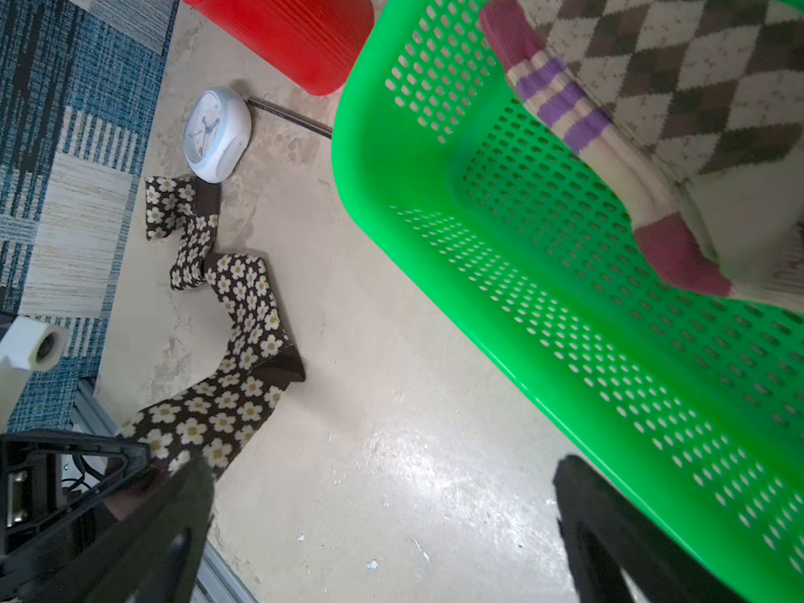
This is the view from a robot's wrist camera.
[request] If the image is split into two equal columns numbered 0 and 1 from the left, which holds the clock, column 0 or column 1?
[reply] Column 0.
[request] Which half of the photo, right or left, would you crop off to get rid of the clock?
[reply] Left.
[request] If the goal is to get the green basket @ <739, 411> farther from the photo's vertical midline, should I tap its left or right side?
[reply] Left.
